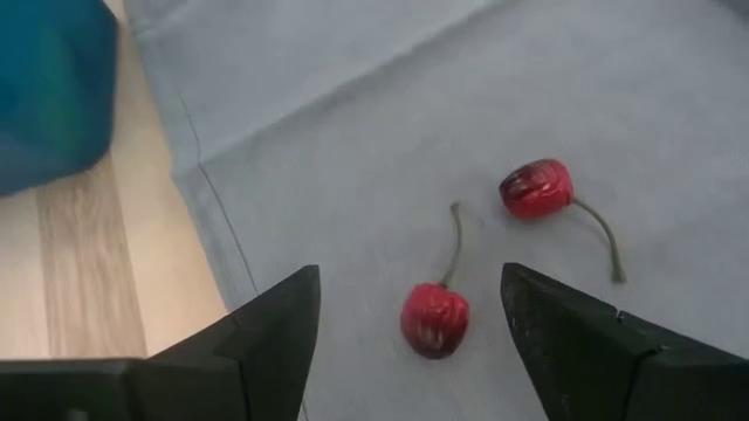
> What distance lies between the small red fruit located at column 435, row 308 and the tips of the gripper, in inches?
It's 0.7 inches.
